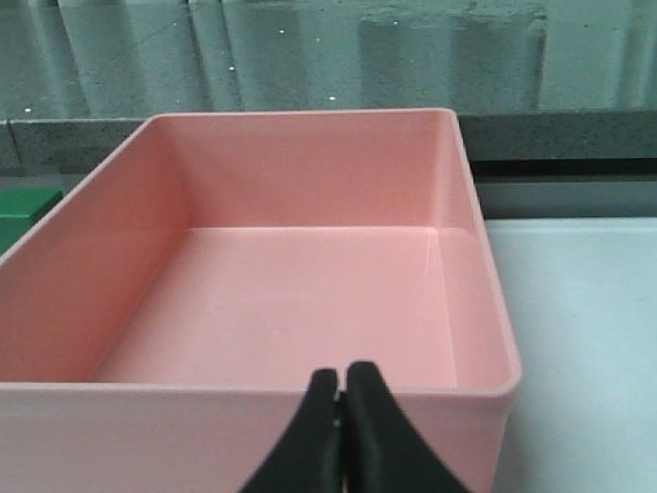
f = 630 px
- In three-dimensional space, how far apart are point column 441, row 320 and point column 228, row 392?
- 209 millimetres.
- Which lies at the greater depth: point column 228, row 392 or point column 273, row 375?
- Point column 273, row 375.
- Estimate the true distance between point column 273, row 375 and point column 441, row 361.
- 99 millimetres.
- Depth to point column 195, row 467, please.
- 250 millimetres.
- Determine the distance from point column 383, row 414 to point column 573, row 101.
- 462 millimetres.
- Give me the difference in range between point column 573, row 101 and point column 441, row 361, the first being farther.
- 123 millimetres.
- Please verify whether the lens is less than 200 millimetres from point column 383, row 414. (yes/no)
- Yes.
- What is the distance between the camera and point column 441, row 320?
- 406 millimetres.
